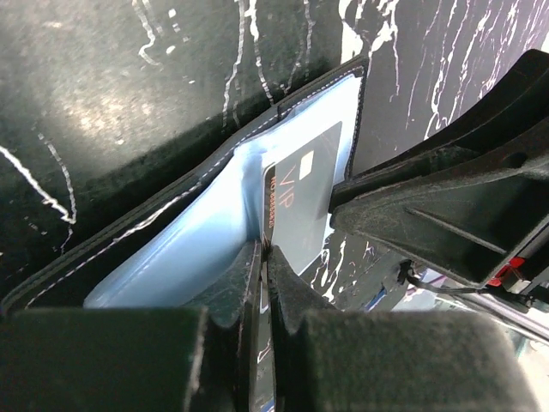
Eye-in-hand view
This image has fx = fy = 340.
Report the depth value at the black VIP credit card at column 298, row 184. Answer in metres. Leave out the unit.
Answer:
0.144
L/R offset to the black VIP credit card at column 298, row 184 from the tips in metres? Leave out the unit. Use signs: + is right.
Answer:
0.014
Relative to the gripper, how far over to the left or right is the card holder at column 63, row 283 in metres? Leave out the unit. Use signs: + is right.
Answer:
-0.055
